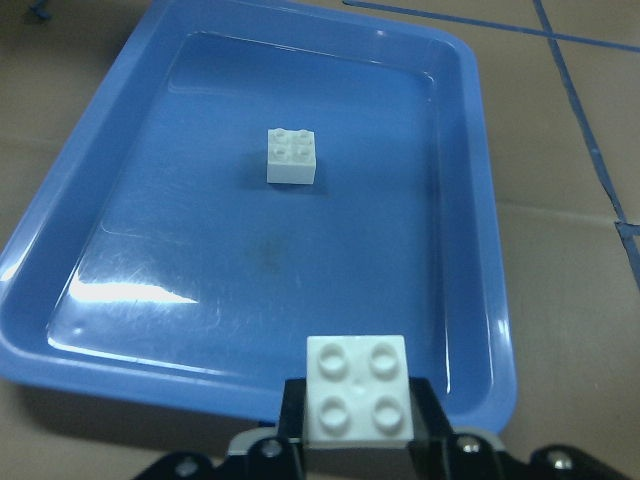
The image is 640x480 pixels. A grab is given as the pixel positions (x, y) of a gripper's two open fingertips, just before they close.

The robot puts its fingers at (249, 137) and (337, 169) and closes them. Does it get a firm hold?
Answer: Yes

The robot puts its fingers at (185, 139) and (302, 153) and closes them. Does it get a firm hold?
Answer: No

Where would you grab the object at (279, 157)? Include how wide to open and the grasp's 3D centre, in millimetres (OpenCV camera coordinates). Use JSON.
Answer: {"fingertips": [[251, 161], [328, 165]], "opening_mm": 54, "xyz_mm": [-22, -54, 325]}

